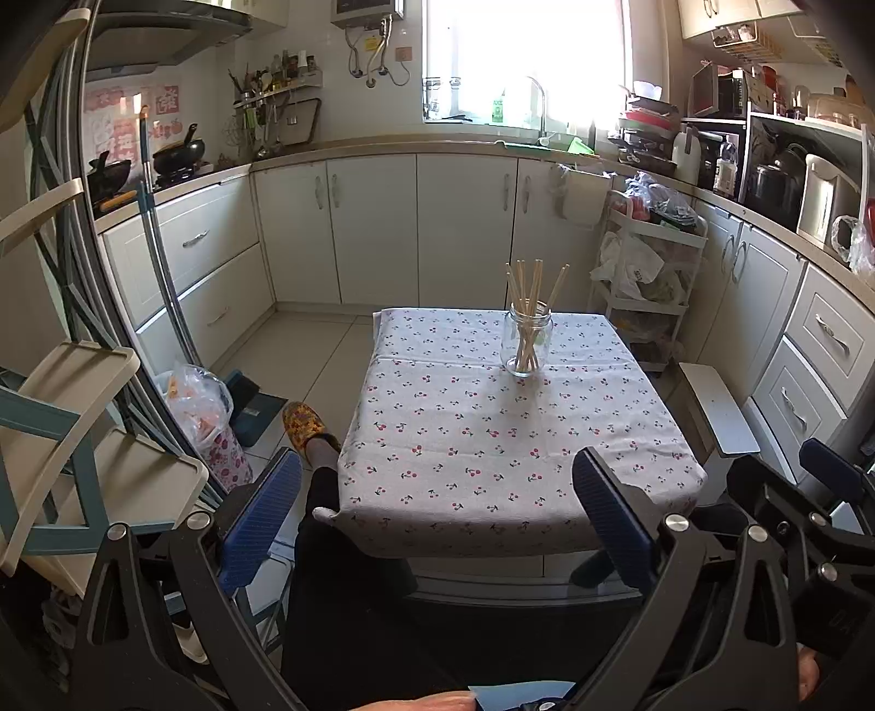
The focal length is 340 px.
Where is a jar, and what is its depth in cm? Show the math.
Position in the image: (526, 337)
Edges: (502, 334), (550, 342)
Size in the image = sqrt((550 - 502)^2 + (342 - 334)^2) = 49 px
Physical size ≈ 8.4 cm
Depth = focal length * physical size / size in the image = 340 * 8.4 / 49 = 58.3 cm
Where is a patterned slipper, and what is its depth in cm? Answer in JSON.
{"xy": [302, 423], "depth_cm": 91.1}
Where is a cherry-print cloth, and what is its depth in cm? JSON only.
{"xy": [457, 455], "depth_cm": 43.7}
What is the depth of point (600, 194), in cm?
95.0
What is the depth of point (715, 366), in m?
0.89
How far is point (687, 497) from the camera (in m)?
0.34
